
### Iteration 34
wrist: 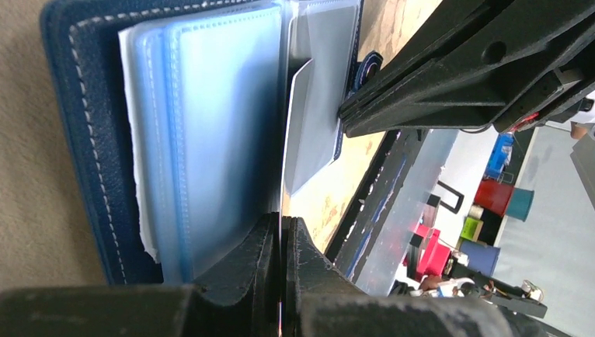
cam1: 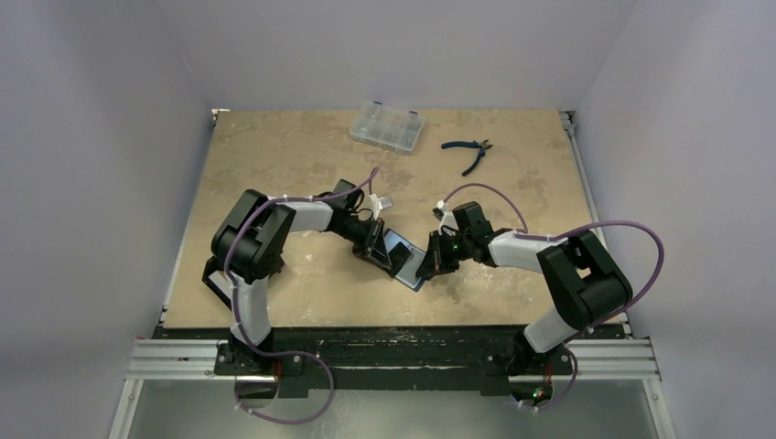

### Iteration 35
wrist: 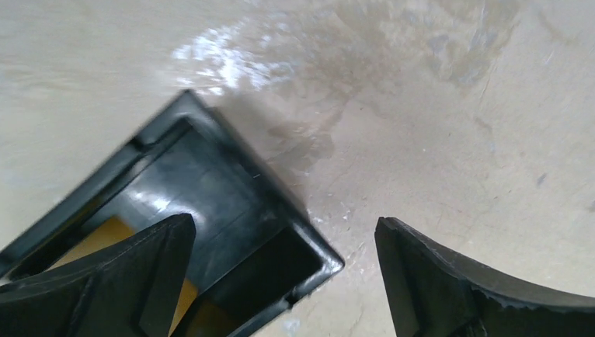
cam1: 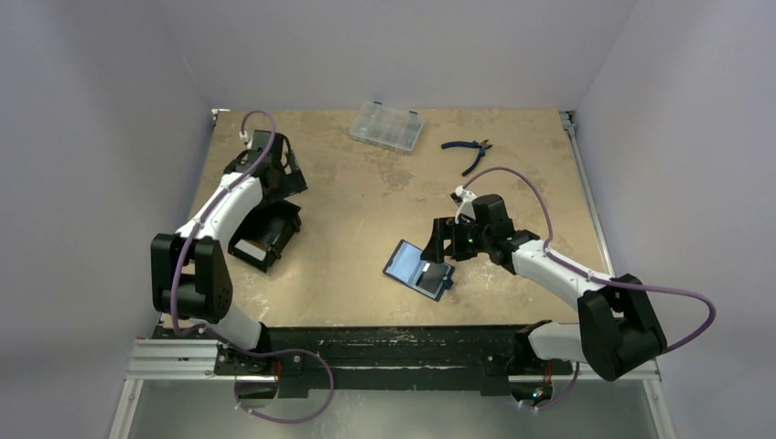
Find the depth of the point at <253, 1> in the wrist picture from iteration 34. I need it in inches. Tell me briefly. 4.2 inches from the camera.
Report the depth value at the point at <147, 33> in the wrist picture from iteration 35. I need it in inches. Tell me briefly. Depth: 8.5 inches.
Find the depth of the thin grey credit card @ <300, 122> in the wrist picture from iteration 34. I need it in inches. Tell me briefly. Roughly 5.7 inches.
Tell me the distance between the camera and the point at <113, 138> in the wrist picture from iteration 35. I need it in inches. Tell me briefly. The depth is 9.1 inches.
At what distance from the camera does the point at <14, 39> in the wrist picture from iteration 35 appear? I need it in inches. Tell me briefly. I'd say 8.3 inches.
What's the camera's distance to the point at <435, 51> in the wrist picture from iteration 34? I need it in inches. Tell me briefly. Close to 5.8 inches.
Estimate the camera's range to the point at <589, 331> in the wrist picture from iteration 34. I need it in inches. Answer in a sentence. The point at <589, 331> in the wrist picture from iteration 34 sits about 94.1 inches away.
